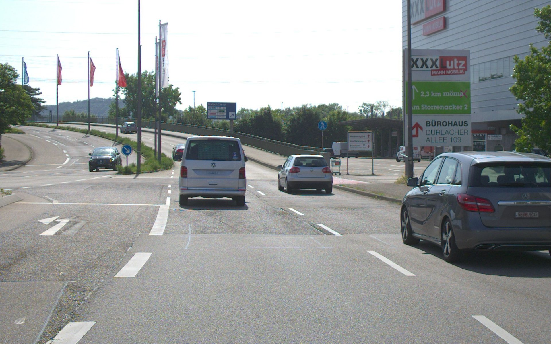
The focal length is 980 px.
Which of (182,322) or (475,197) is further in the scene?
(475,197)

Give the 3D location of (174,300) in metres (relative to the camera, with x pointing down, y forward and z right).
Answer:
(1.30, 9.75, -0.98)

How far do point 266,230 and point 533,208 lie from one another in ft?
22.6

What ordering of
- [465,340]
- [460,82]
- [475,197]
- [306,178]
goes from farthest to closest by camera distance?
[460,82]
[306,178]
[475,197]
[465,340]

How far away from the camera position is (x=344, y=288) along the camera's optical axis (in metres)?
10.7

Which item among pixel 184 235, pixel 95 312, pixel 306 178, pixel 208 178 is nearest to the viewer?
pixel 95 312

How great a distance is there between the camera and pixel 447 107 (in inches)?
1696

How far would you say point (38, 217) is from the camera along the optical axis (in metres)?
20.5

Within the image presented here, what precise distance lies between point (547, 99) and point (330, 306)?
27.7 metres

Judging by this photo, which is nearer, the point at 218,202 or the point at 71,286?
the point at 71,286

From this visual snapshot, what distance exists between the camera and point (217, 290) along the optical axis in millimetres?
10398

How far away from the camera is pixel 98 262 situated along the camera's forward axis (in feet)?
42.3

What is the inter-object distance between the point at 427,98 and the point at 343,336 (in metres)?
35.7

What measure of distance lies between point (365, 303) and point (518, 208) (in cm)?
357

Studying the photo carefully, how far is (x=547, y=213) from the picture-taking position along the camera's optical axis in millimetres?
12452

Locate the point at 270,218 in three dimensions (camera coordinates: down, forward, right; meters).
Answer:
(1.08, 21.52, -0.07)

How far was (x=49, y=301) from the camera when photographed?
31.9ft

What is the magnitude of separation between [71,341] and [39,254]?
621cm

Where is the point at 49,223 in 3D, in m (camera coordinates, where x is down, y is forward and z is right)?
(1.05, 18.98, -4.33)

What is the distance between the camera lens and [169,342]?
7.65 meters

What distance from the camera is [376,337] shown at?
7.81m

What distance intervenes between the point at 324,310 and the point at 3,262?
17.3 ft

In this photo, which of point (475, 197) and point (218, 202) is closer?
point (475, 197)
